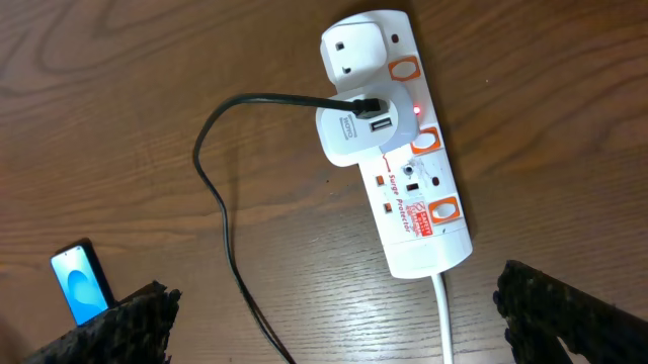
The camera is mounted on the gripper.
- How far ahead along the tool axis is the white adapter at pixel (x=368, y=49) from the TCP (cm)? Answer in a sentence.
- The gripper's remaining advance to be level with the white adapter at pixel (x=368, y=49) is 18.6 cm.
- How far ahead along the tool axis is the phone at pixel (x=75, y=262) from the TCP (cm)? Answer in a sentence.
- The gripper's remaining advance to be level with the phone at pixel (x=75, y=262) is 25.0 cm.
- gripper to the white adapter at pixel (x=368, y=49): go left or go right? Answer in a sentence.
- To grasp the white adapter at pixel (x=368, y=49), the jaws have to slide right.
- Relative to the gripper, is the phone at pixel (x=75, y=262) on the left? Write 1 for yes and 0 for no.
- 1
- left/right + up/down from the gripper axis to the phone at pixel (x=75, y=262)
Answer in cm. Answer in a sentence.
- The in-plane displacement from the gripper axis to the phone at pixel (x=75, y=262) amounts to 30.6 cm left and 18.8 cm down.
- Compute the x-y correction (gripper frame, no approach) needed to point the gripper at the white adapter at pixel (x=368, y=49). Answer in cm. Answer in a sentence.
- Aligning the claw with the white adapter at pixel (x=368, y=49) in the end effector's frame takes 3.3 cm right and 5.9 cm up.
